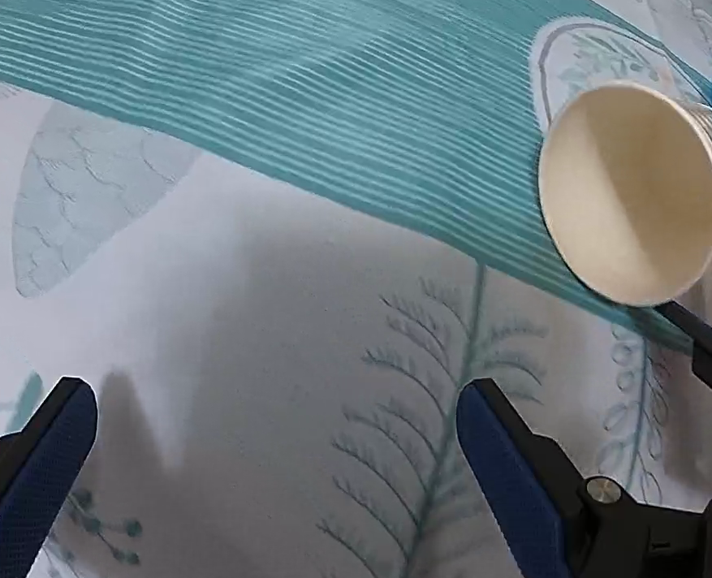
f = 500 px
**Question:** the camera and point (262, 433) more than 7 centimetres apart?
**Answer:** yes

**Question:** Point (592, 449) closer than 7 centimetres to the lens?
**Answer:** no

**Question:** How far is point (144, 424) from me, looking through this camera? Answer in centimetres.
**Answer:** 12.0

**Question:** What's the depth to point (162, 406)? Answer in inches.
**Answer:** 4.8

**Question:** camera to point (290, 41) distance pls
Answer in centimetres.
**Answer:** 17.8

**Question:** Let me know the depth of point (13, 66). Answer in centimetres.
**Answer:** 14.4

